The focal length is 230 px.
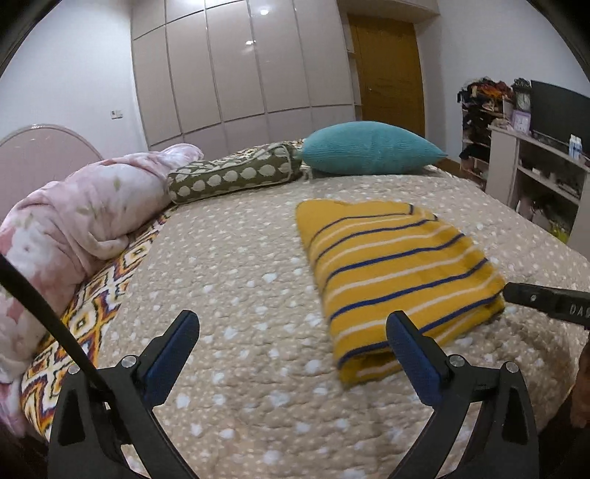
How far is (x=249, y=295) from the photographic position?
0.947 feet

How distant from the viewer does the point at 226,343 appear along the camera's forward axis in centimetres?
22.7

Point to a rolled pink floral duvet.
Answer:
[74, 210]

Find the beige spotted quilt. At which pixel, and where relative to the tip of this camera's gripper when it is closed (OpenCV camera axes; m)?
(240,258), offset (-0.087, -0.017, 0.233)

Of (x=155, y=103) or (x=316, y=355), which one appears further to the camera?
(x=155, y=103)

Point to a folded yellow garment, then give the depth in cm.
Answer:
[398, 272], 20.9 cm

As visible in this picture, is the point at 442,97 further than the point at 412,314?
Yes

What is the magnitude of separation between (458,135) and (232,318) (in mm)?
3245

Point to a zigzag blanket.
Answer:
[92,313]

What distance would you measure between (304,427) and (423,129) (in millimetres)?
3725

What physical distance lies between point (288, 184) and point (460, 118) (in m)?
2.87

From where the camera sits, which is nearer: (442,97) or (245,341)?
(245,341)

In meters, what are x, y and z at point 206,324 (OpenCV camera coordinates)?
(-0.106, 0.094, 0.253)

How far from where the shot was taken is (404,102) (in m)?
2.44

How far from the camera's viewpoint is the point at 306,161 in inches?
22.06

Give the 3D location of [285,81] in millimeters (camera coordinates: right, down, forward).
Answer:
(-72, -1571, 1739)

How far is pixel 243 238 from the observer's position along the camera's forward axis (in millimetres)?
415

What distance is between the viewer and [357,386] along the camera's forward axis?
165mm

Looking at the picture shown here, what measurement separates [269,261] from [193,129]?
7.244ft

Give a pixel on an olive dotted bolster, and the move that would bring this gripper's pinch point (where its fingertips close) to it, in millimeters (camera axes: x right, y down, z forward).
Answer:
(232, 177), offset (-171, -233, 472)

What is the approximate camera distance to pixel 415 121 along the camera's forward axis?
260.1cm

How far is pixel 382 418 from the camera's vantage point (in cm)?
13.4

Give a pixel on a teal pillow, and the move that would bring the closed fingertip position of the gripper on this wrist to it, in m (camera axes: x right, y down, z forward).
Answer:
(369, 153), offset (0.201, -0.285, 0.412)
